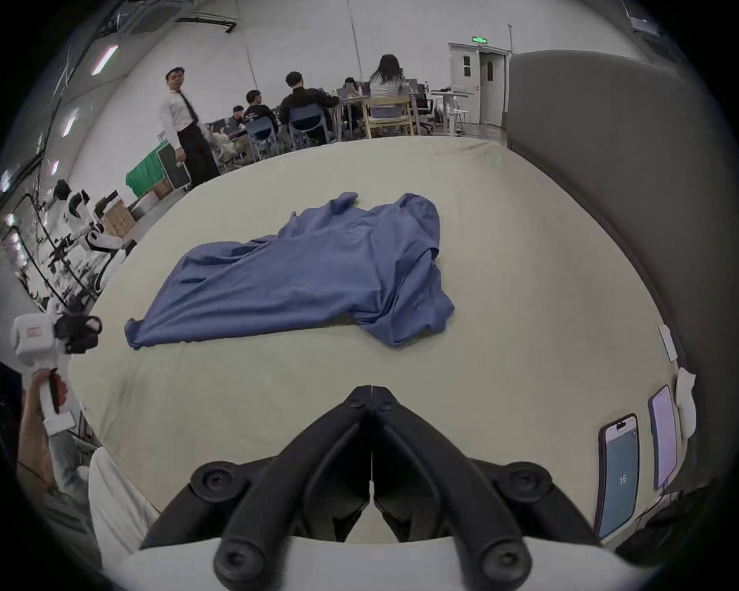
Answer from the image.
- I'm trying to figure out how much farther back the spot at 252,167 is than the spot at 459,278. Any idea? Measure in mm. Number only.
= 734
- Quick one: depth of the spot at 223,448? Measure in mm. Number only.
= 188
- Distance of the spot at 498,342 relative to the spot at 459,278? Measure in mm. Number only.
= 113
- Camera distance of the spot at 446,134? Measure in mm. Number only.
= 3008
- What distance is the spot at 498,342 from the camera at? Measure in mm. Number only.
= 236
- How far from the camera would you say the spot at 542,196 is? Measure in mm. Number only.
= 454
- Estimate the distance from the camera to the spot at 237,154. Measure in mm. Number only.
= 2986
